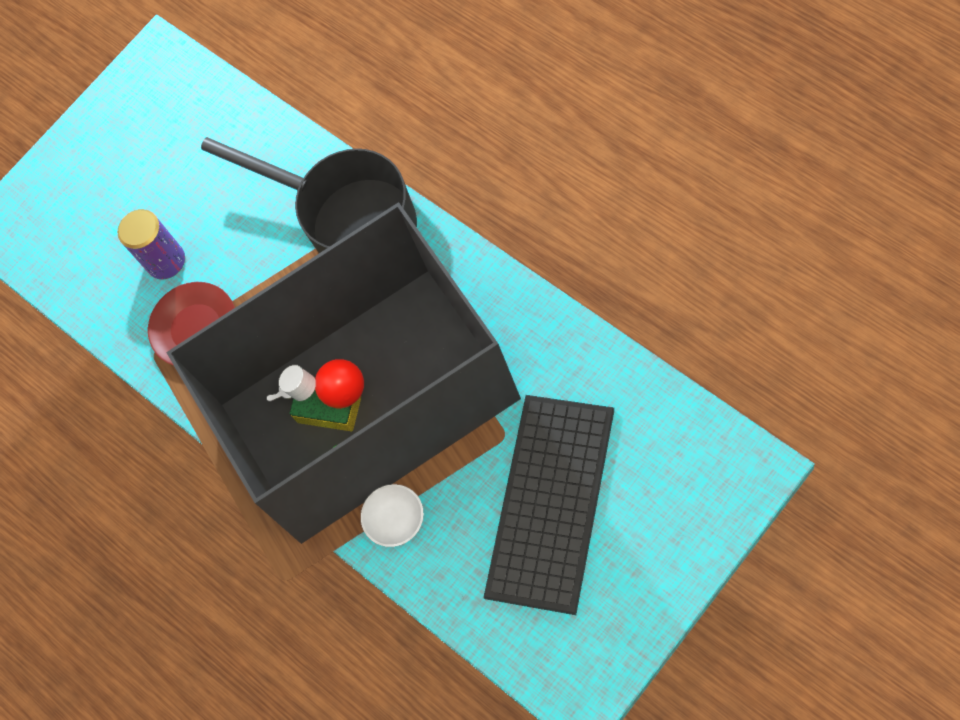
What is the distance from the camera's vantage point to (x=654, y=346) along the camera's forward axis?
289.3cm

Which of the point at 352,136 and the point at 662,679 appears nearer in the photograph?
the point at 662,679

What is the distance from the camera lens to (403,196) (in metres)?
2.286

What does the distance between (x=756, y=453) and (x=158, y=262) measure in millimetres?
943

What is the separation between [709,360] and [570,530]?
91.3 centimetres

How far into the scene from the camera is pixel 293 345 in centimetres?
218.6

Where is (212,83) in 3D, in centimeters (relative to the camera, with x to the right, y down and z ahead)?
(-44.1, -45.6, 242.6)

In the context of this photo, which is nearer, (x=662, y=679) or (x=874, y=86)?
(x=662, y=679)

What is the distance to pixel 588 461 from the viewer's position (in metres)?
2.071

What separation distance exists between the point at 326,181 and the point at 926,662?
4.420 ft

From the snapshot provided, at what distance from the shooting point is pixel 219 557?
9.460 ft

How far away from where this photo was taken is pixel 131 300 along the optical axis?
2.304 meters

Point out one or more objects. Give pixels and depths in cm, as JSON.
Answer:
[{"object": "pot", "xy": [332, 189], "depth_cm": 229.9}, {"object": "bowl", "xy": [392, 515], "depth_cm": 210.3}]

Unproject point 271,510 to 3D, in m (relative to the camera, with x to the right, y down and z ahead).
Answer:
(-0.278, 0.201, 1.960)

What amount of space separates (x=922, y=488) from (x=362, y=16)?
5.193ft

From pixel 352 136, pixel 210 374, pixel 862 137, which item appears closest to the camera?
pixel 210 374

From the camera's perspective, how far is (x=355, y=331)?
2.218m

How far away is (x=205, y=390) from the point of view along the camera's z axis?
2.125 metres
